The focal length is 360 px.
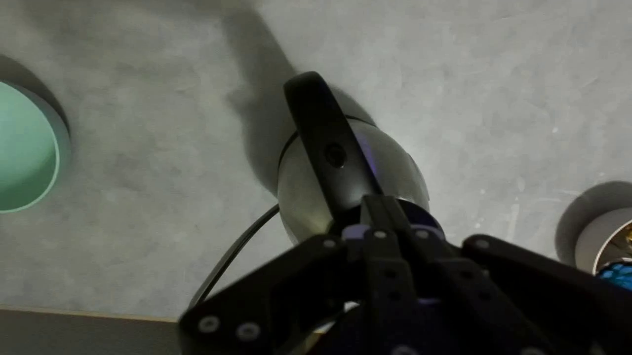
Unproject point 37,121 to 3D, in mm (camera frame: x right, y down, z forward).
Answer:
(-334, -70, 433)

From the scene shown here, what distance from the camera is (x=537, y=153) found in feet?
1.672

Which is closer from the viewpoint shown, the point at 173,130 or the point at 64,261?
the point at 173,130

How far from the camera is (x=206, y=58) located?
438mm

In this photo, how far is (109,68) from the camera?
17.03 inches

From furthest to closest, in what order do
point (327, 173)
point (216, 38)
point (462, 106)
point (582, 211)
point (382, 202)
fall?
point (582, 211) > point (462, 106) > point (216, 38) > point (327, 173) > point (382, 202)

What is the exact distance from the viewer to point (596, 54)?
477 millimetres

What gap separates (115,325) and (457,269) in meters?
0.561

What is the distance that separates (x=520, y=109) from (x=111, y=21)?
20.63 inches

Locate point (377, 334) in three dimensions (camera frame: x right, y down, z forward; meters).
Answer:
(0.012, 0.032, 0.075)

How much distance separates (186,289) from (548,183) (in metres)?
0.544

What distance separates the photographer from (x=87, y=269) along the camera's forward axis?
502 mm

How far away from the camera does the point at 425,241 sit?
0.123m

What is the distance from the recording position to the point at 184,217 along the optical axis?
0.492 m

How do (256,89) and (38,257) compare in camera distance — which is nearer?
(256,89)

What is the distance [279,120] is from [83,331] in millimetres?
401

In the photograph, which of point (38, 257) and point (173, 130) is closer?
point (173, 130)

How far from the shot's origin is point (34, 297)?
0.506 m

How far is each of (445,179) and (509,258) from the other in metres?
0.415

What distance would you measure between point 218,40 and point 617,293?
438 millimetres

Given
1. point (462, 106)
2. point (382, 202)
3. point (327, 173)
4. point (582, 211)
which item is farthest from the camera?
point (582, 211)

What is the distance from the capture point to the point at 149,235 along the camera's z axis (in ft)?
1.625

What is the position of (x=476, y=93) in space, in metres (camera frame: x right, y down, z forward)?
(0.210, -0.114, 0.479)
